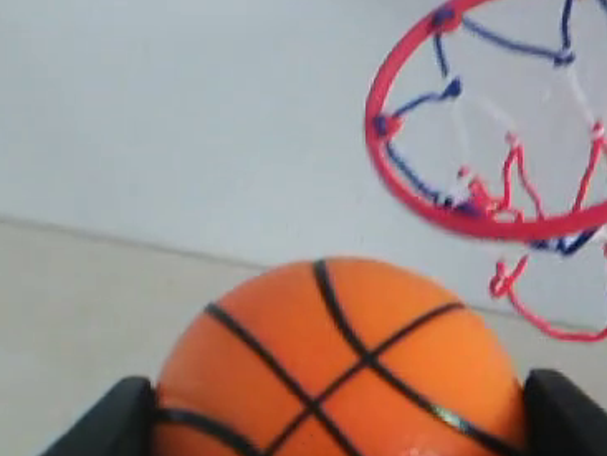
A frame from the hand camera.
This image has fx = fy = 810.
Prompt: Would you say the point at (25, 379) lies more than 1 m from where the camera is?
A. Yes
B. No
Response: B

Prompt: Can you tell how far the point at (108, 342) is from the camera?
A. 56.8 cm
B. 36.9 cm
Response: A

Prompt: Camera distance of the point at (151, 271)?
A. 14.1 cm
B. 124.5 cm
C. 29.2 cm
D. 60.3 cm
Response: D

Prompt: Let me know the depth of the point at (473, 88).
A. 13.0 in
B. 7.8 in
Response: A

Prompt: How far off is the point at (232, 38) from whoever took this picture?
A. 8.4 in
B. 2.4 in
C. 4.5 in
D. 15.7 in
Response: D

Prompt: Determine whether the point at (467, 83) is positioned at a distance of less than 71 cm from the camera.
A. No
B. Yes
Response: B

